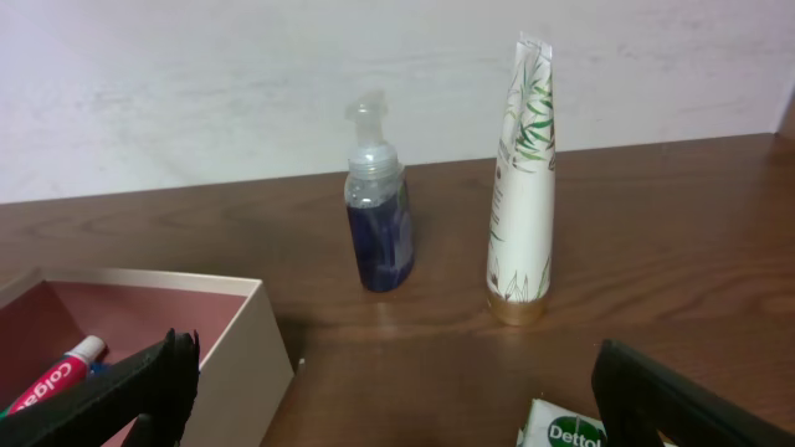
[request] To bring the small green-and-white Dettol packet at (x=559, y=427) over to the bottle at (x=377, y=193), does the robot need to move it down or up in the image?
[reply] up
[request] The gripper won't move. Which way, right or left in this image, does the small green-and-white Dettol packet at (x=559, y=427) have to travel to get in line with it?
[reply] left
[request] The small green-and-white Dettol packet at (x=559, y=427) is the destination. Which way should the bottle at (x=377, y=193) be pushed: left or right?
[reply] right
